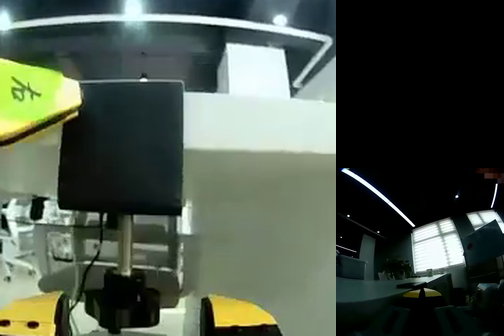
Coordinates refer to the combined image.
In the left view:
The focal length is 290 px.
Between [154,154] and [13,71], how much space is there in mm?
59

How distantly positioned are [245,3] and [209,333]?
3467 millimetres

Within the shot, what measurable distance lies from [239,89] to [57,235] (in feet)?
9.181

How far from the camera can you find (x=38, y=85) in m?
0.087

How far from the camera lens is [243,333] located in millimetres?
78

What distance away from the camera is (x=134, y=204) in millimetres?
108

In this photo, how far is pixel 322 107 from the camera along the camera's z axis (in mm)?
117

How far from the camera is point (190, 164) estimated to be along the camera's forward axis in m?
0.140

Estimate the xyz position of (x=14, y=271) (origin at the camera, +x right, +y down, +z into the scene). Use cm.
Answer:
(-119.6, 84.2, 199.9)

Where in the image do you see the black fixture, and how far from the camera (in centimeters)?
(122,148), 11.0 centimeters

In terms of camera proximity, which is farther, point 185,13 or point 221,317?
point 185,13

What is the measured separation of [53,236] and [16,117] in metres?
0.967

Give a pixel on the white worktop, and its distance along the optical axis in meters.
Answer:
(333, 150), 0.116 meters

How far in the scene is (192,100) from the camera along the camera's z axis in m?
0.115

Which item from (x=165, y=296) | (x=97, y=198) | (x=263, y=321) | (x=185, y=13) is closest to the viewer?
(x=263, y=321)

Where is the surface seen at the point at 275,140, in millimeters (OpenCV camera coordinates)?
(45, -11, 115)

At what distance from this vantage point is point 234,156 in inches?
4.81

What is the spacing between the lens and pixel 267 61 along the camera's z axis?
325.7 centimetres

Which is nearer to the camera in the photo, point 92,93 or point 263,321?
point 263,321
